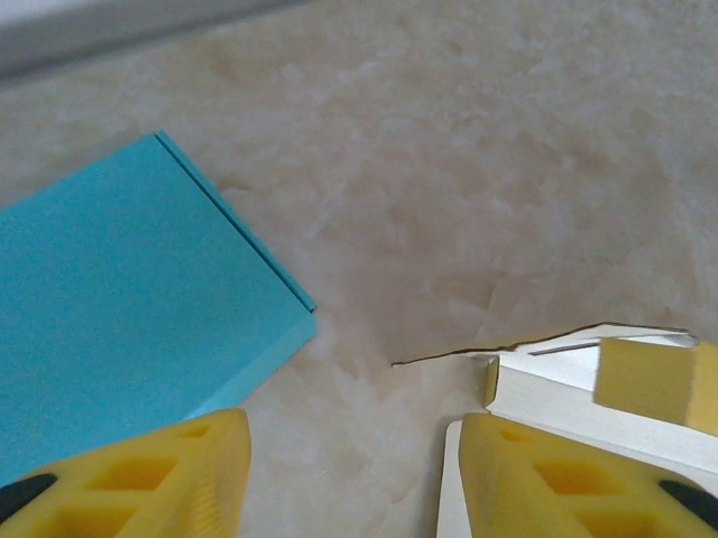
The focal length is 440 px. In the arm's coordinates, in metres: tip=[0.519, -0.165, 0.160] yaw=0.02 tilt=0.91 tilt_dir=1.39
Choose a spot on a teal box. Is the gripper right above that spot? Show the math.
Teal box: pixel (148, 311)
Where the gripper would land: (283, 457)
Gap right in the picture ≈ -0.068 m
Gap up in the picture ≈ 0.058 m
Picture right, in the arm's axes = (cos(yaw), sin(yaw)) = (cos(0.02), sin(0.02)) = (1.000, 0.020)
Picture up, in the arm's axes = (-sin(yaw), cos(yaw)) = (-0.020, 1.000)
Move = gap right × picture right + gap up × picture up = -0.068 × (1.000, 0.020) + 0.058 × (-0.020, 1.000) = (-0.069, 0.057) m
Target = tip + move = (0.519, -0.165) + (-0.069, 0.057) = (0.450, -0.108) m
Distance to move = √((-0.069)² + 0.057²) = 0.089 m
Lined up (within 0.02 m)? 0.089 ≥ 0.02, so no
